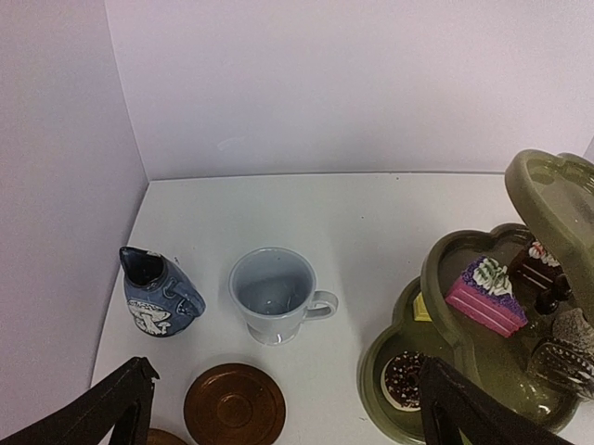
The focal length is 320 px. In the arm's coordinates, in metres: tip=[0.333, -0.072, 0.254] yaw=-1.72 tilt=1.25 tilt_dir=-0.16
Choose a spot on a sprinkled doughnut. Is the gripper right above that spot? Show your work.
Sprinkled doughnut: pixel (404, 380)
Going straight down, the gripper lands: below the picture
Offset right in the picture ≈ 0.131 m
Offset up in the picture ≈ 0.060 m
Picture right, in the arm's axes = (cos(yaw), sin(yaw)) = (cos(-1.72), sin(-1.72)) = (-0.149, -0.989)
Picture up, in the arm's axes = (-sin(yaw), cos(yaw)) = (0.989, -0.149)
Move = offset right × picture right + offset up × picture up = 0.131 × (-0.149, -0.989) + 0.060 × (0.989, -0.149) = (0.040, -0.138) m
Goal = tip + move = (0.333, -0.072) + (0.040, -0.138) = (0.373, -0.210) m
Distance to move = √(0.040² + (-0.138)²) = 0.144 m
Lined up (within 0.02 m)? 0.144 ≥ 0.02, so no
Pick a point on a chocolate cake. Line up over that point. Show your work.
Chocolate cake: pixel (543, 269)
Going straight down, the gripper lands: below the picture
Offset right in the picture ≈ 0.245 m
Offset up in the picture ≈ 0.101 m
Picture right, in the arm's axes = (cos(yaw), sin(yaw)) = (cos(-1.72), sin(-1.72)) = (-0.149, -0.989)
Picture up, in the arm's axes = (-sin(yaw), cos(yaw)) = (0.989, -0.149)
Move = offset right × picture right + offset up × picture up = 0.245 × (-0.149, -0.989) + 0.101 × (0.989, -0.149) = (0.063, -0.257) m
Goal = tip + move = (0.333, -0.072) + (0.063, -0.257) = (0.396, -0.329) m
Distance to move = √(0.063² + (-0.257)²) = 0.265 m
Already lined up (within 0.02 m)? 0.265 ≥ 0.02, so no
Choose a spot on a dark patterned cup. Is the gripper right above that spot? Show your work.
Dark patterned cup: pixel (158, 297)
Going straight down, the gripper lands: below the picture
Offset right in the picture ≈ -0.137 m
Offset up in the picture ≈ 0.142 m
Picture right, in the arm's axes = (cos(yaw), sin(yaw)) = (cos(-1.72), sin(-1.72)) = (-0.149, -0.989)
Picture up, in the arm's axes = (-sin(yaw), cos(yaw)) = (0.989, -0.149)
Move = offset right × picture right + offset up × picture up = -0.137 × (-0.149, -0.989) + 0.142 × (0.989, -0.149) = (0.161, 0.114) m
Goal = tip + move = (0.333, -0.072) + (0.161, 0.114) = (0.494, 0.042) m
Distance to move = √(0.161² + 0.114²) = 0.197 m
Lined up (within 0.02 m)? 0.197 ≥ 0.02, so no
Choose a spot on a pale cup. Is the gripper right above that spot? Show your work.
Pale cup: pixel (274, 295)
Going straight down, the gripper lands: below the picture
Offset right in the picture ≈ -0.008 m
Offset up in the picture ≈ 0.170 m
Picture right, in the arm's axes = (cos(yaw), sin(yaw)) = (cos(-1.72), sin(-1.72)) = (-0.149, -0.989)
Picture up, in the arm's axes = (-sin(yaw), cos(yaw)) = (0.989, -0.149)
Move = offset right × picture right + offset up × picture up = -0.008 × (-0.149, -0.989) + 0.170 × (0.989, -0.149) = (0.169, -0.017) m
Goal = tip + move = (0.333, -0.072) + (0.169, -0.017) = (0.502, -0.089) m
Distance to move = √(0.169² + (-0.017)²) = 0.170 m
Lined up (within 0.02 m)? 0.170 ≥ 0.02, so no
